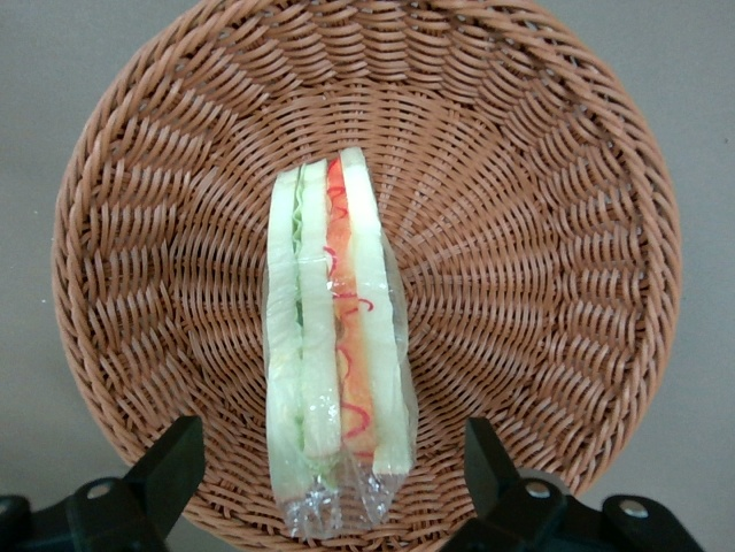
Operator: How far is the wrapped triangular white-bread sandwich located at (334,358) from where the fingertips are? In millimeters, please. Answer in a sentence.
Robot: Measured from the fingertips, the wrapped triangular white-bread sandwich located at (334,358) is 29 millimeters away.
